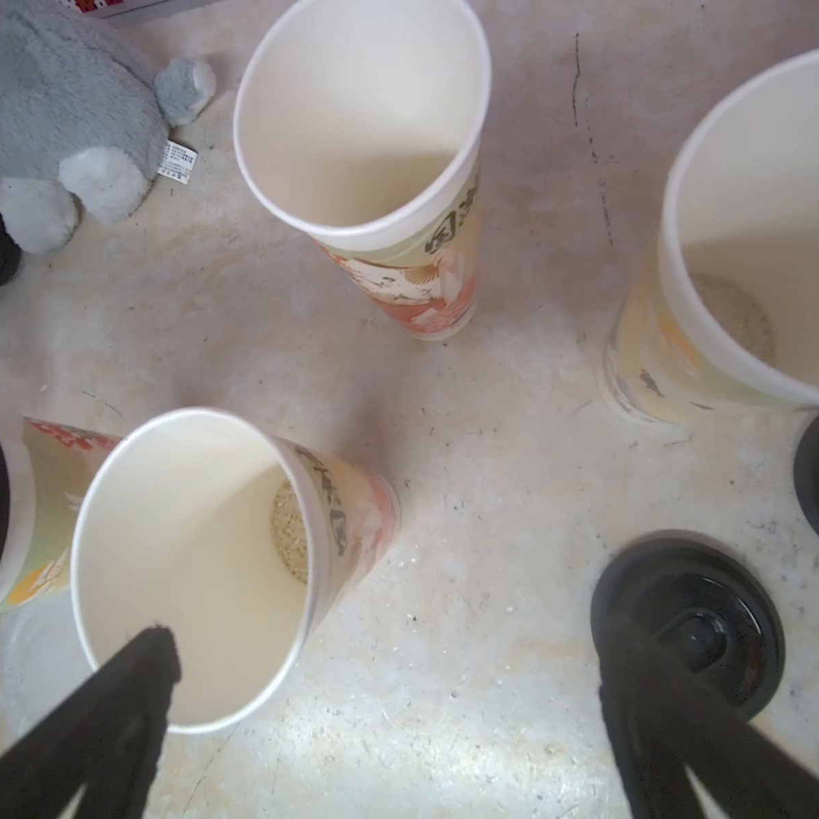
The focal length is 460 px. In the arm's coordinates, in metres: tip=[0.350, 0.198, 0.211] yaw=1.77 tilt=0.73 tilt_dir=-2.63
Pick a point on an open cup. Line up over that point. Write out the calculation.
Open cup: at (191, 559)
Where the gripper would land: (468, 566)
Offset right in the image ≈ -0.104 m
Offset up in the image ≈ 0.010 m
Image right, in the arm's axes = (cos(yaw), sin(yaw)) = (cos(1.77), sin(1.77)) = (-0.198, 0.980)
Image up, in the arm's axes = (-sin(yaw), cos(yaw)) = (-0.980, -0.198)
Move = offset right · image right + offset up · image up = -0.104 · (-0.198, 0.980) + 0.010 · (-0.980, -0.198) = (0.011, -0.104) m
New position = tip + move = (0.350, 0.198) + (0.011, -0.104) = (0.361, 0.094) m
Length of the move = √(0.011² + (-0.104)²) = 0.105 m
Already lined up (within 0.02 m)? 0.105 ≥ 0.02, so no
